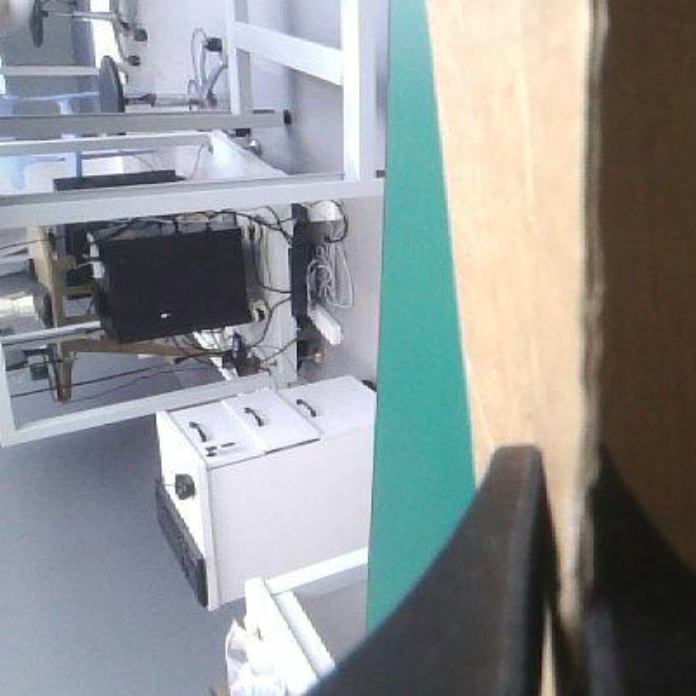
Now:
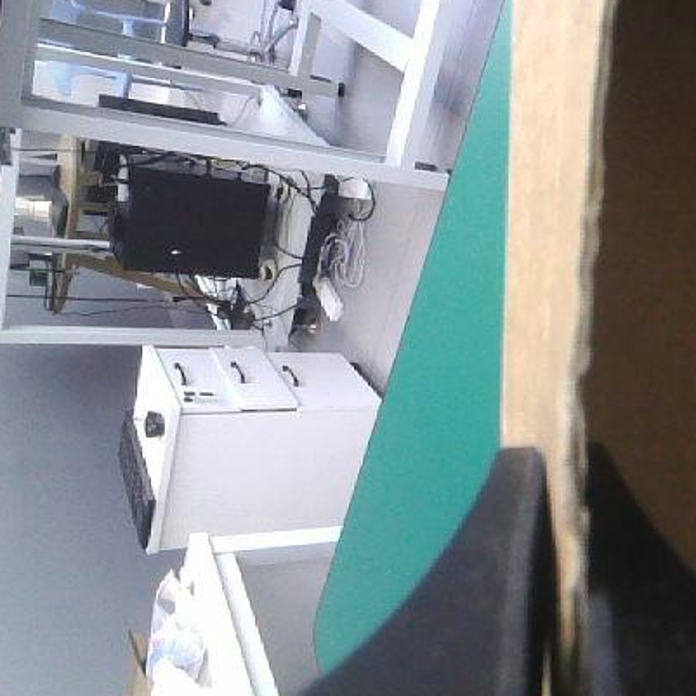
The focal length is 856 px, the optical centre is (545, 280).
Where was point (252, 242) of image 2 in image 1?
[237, 287]
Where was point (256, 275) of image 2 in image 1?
[249, 318]
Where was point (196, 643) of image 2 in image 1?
[275, 683]
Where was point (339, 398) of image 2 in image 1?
[359, 417]
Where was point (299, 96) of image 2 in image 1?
[247, 133]
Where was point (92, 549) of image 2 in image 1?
[157, 619]
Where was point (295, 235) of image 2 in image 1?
[278, 270]
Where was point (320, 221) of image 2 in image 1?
[298, 251]
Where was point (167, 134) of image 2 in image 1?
[127, 202]
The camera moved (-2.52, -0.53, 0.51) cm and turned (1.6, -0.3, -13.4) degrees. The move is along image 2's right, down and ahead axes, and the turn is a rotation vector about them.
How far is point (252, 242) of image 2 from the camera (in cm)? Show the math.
Same point in image 1: (237, 287)
Lens distortion: small
Without the rotation = (237, 287) rotated by (-1.6, 0.3, 13.4) degrees = (246, 240)
Parallax in x = 246 - 252 = -6 px, too small to triangulate
Depth: about 321.6 cm
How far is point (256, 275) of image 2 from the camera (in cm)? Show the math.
Same point in image 1: (249, 318)
Lens distortion: small
Without the rotation = (249, 318) rotated by (-1.6, 0.3, 13.4) degrees = (250, 273)
Parallax in x = 250 - 256 = -6 px, too small to triangulate
Depth: about 326.7 cm
